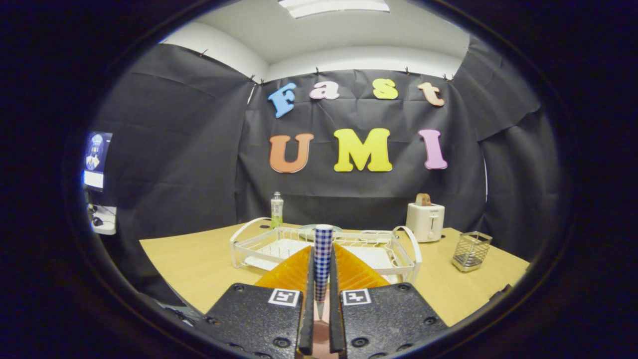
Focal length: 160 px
In this image, the point at (349,163) is behind the spoon at (322,264) by roughly 82.3 centimeters.
Looking at the white toaster at (424,222) and the small bottle at (276,210), the camera sits closer to the white toaster.
In camera coordinates, the point at (247,194) has a depth of 102.5 centimeters.
Of the point at (245,219) and the point at (388,171), the one farther from the camera is the point at (245,219).
The z-distance from the camera to the point at (339,85) is 100.1 centimeters.
Taking depth into account, the small bottle at (276,210) and the spoon at (322,264) are 62.3 centimeters apart.
